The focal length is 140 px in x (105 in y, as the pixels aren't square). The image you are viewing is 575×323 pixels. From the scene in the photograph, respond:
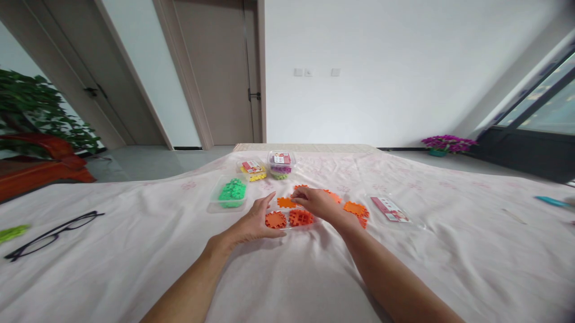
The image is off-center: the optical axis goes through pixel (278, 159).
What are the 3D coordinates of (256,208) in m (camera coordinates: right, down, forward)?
(-0.054, 0.160, 0.346)

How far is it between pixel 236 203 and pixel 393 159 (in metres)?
0.914

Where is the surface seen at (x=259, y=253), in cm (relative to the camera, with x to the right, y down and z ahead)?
(-4.2, 27.8, 31.1)

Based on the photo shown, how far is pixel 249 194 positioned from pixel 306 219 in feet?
0.714

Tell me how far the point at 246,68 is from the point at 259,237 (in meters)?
2.069

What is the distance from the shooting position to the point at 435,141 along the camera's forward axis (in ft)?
6.680

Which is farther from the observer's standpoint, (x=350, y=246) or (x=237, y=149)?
(x=237, y=149)

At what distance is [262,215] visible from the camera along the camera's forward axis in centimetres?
32.7

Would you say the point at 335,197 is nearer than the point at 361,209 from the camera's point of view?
No

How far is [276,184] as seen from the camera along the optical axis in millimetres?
556

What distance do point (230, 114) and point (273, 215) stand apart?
1.927 m

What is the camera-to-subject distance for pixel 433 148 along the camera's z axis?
207.1 cm

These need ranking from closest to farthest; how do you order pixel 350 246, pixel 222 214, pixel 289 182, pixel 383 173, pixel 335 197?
1. pixel 350 246
2. pixel 222 214
3. pixel 335 197
4. pixel 289 182
5. pixel 383 173

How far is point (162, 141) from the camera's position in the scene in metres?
2.128

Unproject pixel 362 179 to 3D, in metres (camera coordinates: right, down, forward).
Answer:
(0.362, 0.116, 0.600)

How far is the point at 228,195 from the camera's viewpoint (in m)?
0.451

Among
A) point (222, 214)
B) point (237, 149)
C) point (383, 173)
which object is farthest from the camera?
point (237, 149)

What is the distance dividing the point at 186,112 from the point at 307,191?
2.025m

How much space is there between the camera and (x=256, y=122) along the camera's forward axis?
2028 millimetres

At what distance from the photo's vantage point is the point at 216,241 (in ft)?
0.869

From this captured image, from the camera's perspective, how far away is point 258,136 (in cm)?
218.3

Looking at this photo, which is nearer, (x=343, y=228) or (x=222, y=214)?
(x=343, y=228)

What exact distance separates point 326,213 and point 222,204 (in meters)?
0.316
